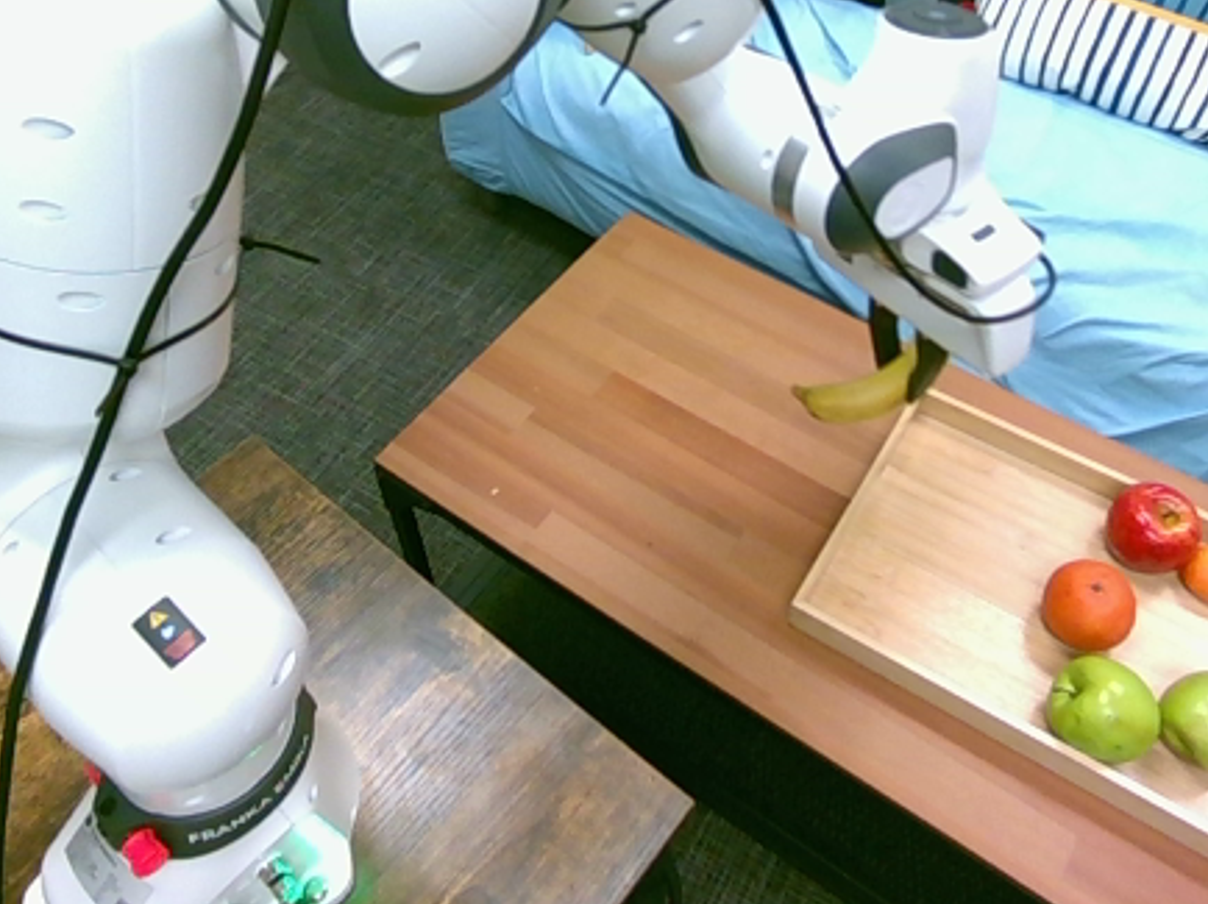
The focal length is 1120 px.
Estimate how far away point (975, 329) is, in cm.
81.4
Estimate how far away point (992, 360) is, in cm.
80.9
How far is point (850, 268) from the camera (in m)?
0.917
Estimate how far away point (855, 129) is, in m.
0.698
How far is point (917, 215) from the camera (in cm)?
71.7
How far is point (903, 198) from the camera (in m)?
0.699
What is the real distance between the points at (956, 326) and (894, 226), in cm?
15.9
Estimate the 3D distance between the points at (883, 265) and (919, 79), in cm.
20.6
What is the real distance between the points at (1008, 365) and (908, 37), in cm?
25.7
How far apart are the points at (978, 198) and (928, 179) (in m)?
0.098
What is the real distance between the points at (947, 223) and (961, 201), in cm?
1.8
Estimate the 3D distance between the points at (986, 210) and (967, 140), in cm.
7.9
